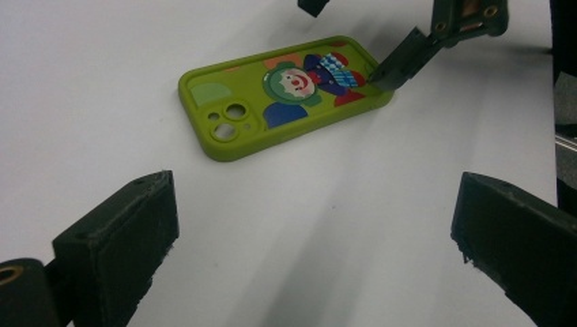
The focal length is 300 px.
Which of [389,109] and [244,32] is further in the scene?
[244,32]

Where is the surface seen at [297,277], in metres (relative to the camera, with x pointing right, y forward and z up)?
(0.005, 0.151, -0.058)

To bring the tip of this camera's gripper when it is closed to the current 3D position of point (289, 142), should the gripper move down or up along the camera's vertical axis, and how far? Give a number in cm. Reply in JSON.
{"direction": "up", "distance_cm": 2.2}

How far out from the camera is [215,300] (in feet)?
0.462

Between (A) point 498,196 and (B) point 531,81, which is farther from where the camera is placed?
(B) point 531,81

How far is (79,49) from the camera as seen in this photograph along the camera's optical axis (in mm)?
223

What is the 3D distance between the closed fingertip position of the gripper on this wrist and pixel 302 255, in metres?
0.060

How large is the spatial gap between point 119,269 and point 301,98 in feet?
0.535

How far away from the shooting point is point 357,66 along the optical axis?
23.2 centimetres

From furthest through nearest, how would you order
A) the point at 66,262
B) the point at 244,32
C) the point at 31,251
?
the point at 244,32 → the point at 31,251 → the point at 66,262

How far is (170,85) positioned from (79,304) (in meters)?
0.181

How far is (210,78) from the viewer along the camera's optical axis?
0.206 meters

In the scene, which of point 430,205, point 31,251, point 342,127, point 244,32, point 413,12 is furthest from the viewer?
point 413,12

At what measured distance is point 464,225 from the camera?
0.087 metres

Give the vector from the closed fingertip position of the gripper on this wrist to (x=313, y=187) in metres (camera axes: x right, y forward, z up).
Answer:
(0.006, 0.067, -0.007)

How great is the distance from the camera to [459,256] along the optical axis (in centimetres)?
16.8

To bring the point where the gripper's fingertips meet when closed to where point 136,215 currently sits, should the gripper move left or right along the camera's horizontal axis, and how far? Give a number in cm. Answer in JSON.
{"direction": "left", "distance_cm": 4.6}

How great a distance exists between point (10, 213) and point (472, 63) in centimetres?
35.7

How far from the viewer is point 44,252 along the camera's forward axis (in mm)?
143

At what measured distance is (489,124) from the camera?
0.230 m

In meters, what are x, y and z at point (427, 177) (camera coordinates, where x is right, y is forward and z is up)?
(0.092, 0.195, -0.009)

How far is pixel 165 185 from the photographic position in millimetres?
84

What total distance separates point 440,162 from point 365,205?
2.68 inches

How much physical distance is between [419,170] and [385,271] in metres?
0.075

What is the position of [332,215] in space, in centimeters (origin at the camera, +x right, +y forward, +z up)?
(2.6, 17.2, -3.0)

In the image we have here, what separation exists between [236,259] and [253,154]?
0.066 meters

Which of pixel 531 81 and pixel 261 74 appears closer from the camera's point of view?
pixel 261 74
